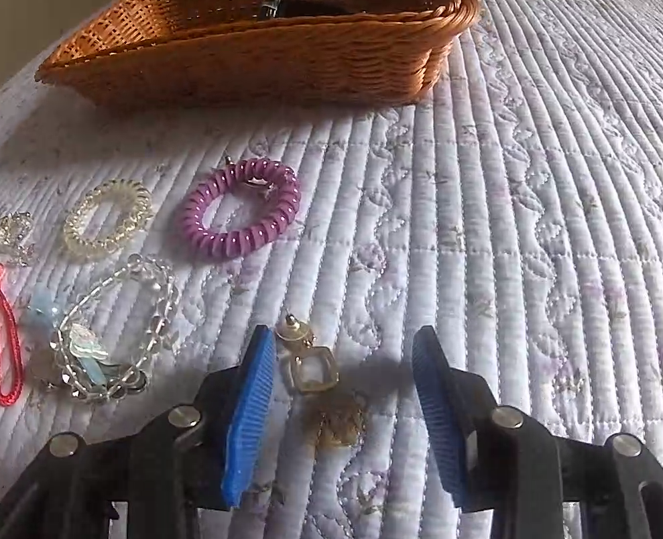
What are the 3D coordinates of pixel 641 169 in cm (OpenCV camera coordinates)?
(16.2, -4.9, 16.6)

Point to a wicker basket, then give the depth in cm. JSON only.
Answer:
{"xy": [281, 39], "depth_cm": 16.6}

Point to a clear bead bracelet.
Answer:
(113,334)

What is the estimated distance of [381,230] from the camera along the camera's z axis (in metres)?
0.167

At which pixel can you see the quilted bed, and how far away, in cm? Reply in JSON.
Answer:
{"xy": [617, 207], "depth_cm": 15.5}

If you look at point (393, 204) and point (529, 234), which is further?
point (393, 204)

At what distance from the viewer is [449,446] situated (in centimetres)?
8.0

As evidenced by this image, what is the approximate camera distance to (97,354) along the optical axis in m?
0.142

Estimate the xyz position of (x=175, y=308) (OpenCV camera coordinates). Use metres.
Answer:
(-0.062, 0.016, 0.157)

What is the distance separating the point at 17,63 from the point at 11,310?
1.344m

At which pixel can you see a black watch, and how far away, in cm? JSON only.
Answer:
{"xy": [294, 6], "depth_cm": 22.0}

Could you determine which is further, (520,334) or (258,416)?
(520,334)

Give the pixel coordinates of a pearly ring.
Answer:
(106, 217)

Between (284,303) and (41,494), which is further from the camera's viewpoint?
(284,303)

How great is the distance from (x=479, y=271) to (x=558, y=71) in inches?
7.29

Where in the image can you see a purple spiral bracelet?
[240,210]

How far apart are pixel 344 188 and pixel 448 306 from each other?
74mm

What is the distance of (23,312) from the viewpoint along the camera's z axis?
16.9 cm

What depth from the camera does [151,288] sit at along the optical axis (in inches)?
6.51

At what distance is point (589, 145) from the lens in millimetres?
181

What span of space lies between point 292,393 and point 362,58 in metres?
0.150

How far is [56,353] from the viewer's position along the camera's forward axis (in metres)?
0.135

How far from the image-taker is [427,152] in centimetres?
19.1
